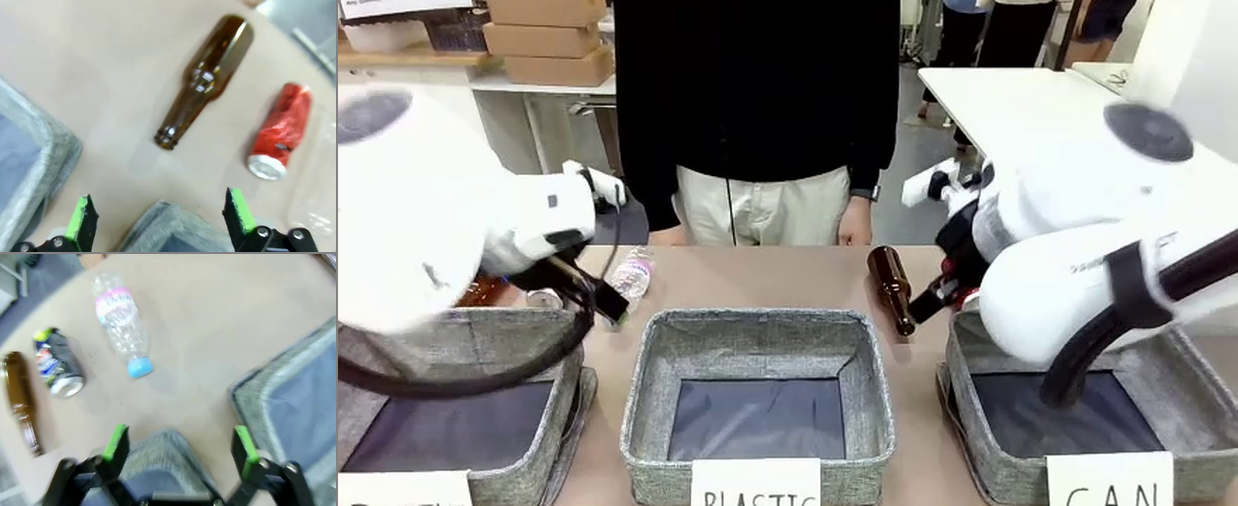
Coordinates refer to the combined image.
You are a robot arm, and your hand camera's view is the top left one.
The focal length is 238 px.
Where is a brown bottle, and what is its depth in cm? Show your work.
Position in the image: (204, 79)
Edges: (187, 73), (221, 94)
Size in the image = √((221 - 187)² + (94 - 73)²) = 40 px
Actual size ≈ 4.5 cm
Distance from the camera = focal length · actual size / size in the image = 238 · 4.5 / 40 = 26.8 cm
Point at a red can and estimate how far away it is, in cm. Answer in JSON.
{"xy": [279, 131], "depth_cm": 25.9}
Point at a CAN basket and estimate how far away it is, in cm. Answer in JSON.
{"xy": [146, 227], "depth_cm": 24.7}
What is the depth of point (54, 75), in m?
0.273
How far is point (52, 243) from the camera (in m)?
0.095
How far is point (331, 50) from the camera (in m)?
1.228
